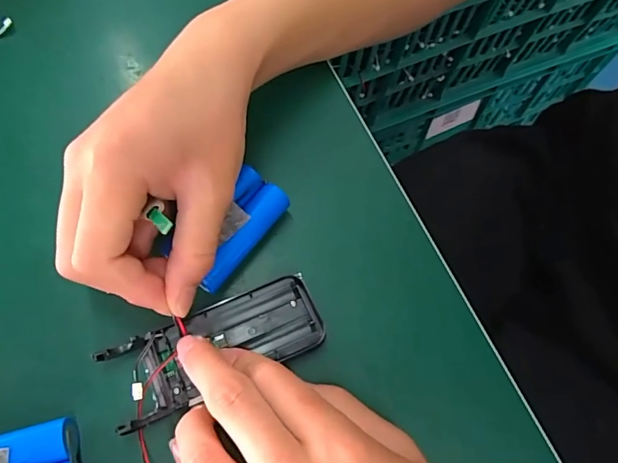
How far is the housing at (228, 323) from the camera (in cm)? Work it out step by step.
Edges: (116, 429), (324, 340)
Real size ≈ 11.0 cm
Size in the image = √((324 - 116)² + (429 - 340)²) = 226 px
Focal length ≈ 450 px
Distance from the camera = focal length × real size / size in the image = 450 × 11.0 / 226 = 21.9 cm
